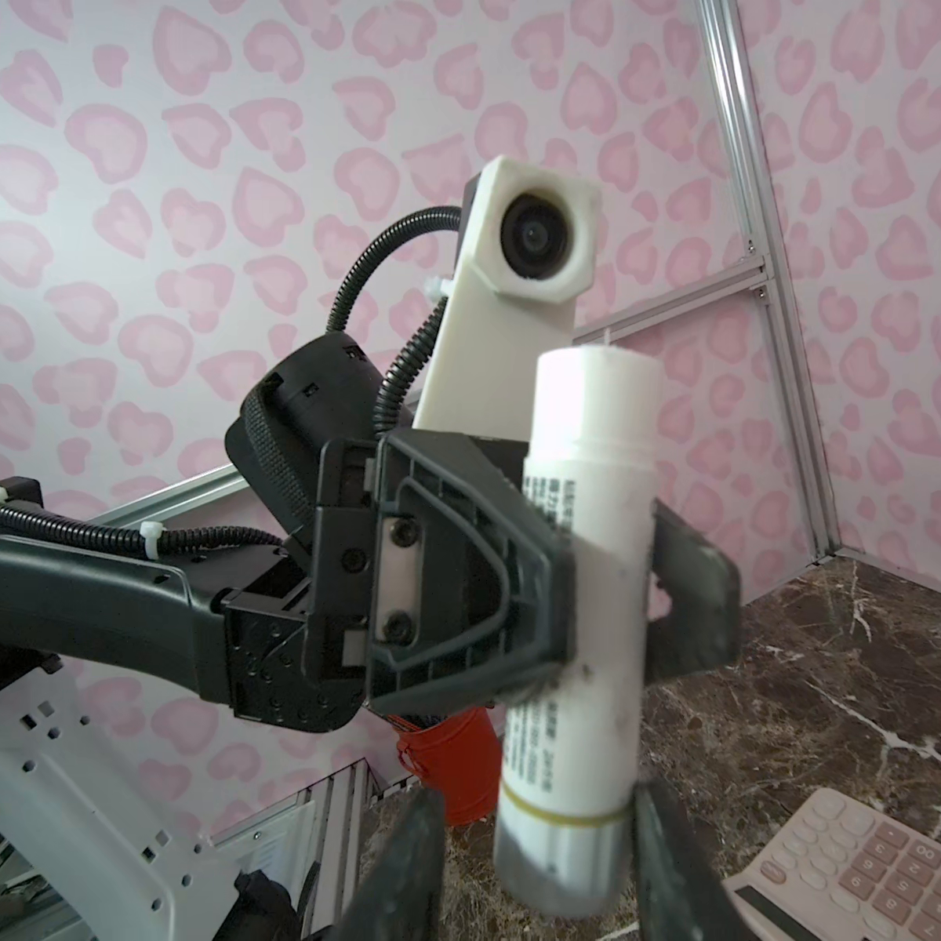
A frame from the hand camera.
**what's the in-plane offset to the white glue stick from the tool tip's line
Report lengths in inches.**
0.2 to the right / 0.1 down

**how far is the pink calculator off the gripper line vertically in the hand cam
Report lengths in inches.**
12.1 down

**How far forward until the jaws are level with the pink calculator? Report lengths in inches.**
5.6

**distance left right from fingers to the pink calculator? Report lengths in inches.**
8.6 to the right

